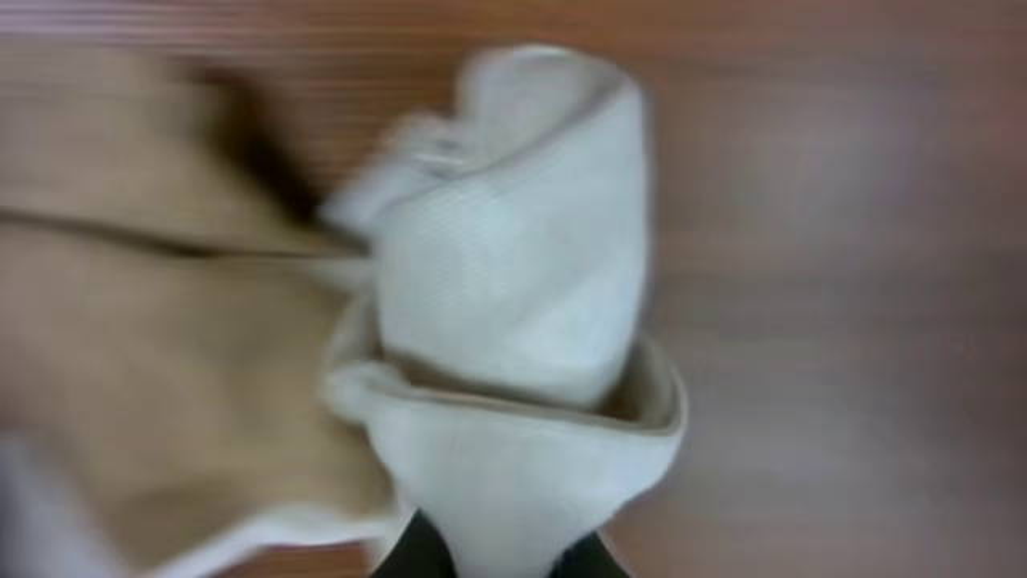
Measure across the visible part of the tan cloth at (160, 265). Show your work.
True size ≈ 12.3 cm
Edge pixels: (119, 52), (213, 531)
Size in pixels = √((213 − 119)² + (531 − 52)²) = 488 px
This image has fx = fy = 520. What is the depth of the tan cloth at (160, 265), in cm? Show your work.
Distance from the camera = focal length × true size / size in pixels = 520 × 12.3 / 488 = 13.1 cm
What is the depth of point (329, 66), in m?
0.122
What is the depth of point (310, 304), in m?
0.132
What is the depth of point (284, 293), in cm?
13.1
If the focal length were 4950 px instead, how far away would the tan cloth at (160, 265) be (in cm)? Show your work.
Distance from the camera = focal length × true size / size in pixels = 4950 × 12.3 / 488 = 124.8 cm
